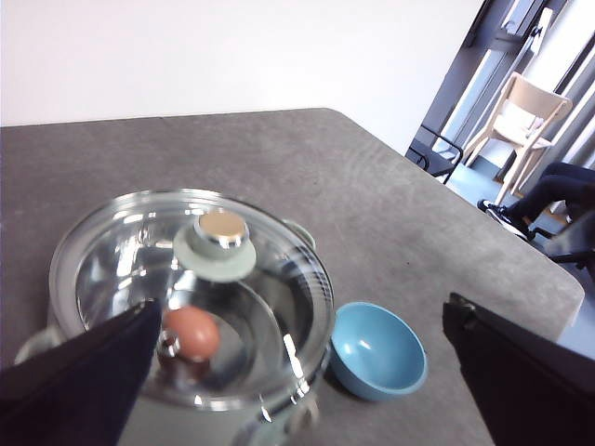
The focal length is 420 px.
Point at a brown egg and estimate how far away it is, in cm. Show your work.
Location: (192, 324)
Endpoints: (181, 308), (207, 359)
Size in the image = √((207 - 181)² + (359 - 308)²) = 57 px
True size ≈ 5.4 cm
Depth = focal length · true size / size in the image = 420 · 5.4 / 57 = 39.8 cm
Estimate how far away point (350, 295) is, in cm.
62.5
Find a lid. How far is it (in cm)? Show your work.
Location: (203, 250)
Endpoints: (57, 249), (325, 345)
Size in the image = √((325 - 57)² + (345 - 249)²) = 285 px
True size ≈ 23.7 cm
Depth = focal length · true size / size in the image = 420 · 23.7 / 285 = 34.9 cm
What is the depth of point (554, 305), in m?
0.774
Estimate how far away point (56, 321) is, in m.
0.301
